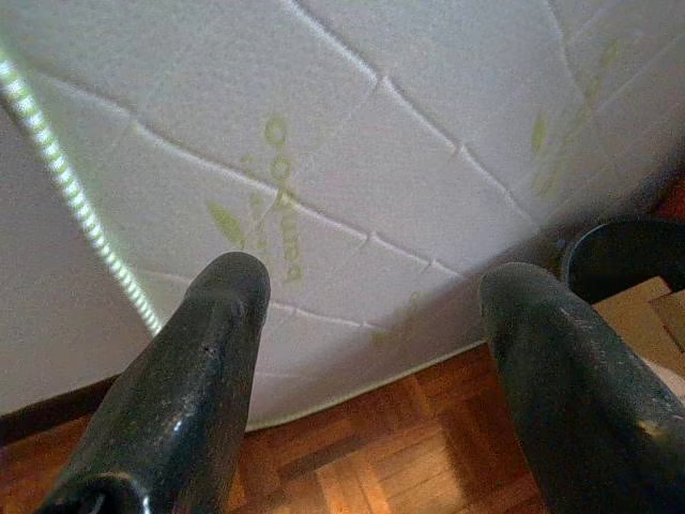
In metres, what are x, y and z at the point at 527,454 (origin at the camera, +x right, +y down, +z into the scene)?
(0.036, 0.038, 0.084)

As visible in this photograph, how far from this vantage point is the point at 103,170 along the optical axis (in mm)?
287

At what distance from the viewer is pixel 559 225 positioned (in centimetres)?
56.9

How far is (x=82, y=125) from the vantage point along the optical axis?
0.26m

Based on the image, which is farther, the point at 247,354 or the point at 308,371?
the point at 308,371

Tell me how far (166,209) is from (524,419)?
0.30 m

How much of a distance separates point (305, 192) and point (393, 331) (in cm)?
30.7

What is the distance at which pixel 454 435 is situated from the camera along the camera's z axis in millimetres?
642

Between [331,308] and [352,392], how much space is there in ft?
0.76

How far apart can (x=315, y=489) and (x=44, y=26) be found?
1.910ft

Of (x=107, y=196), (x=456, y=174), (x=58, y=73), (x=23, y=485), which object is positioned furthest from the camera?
(x=23, y=485)

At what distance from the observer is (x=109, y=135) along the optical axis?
0.27 m

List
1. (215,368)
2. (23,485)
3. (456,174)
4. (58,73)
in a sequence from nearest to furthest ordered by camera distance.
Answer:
(215,368) → (58,73) → (456,174) → (23,485)

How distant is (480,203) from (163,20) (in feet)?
1.12

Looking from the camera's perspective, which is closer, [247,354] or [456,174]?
[247,354]

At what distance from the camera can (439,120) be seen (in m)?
0.36

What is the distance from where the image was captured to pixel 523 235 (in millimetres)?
551

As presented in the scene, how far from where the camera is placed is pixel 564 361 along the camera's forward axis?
0.222 ft

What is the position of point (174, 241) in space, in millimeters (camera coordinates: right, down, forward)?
(-136, -14, 351)

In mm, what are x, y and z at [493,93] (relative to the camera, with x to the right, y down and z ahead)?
(126, -138, 361)

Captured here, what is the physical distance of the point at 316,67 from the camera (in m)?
0.29
